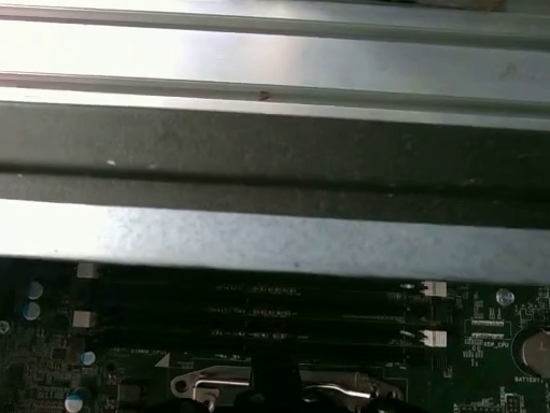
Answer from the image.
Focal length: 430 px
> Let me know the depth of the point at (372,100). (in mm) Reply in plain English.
From the viewpoint of this photo, the point at (372,100) is 242 millimetres away.
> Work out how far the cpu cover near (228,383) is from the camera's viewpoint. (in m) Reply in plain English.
From where the picture was taken, the cpu cover near (228,383) is about 0.187 metres away.
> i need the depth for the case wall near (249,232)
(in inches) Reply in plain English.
The case wall near (249,232) is at a depth of 2.0 inches.
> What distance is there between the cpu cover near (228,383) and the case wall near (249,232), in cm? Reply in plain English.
The Euclidean distance from the cpu cover near (228,383) to the case wall near (249,232) measures 15.7 centimetres.
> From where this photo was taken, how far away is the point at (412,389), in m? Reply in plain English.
The estimated depth of the point at (412,389) from the camera is 0.195 metres.
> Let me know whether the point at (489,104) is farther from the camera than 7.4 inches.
Yep
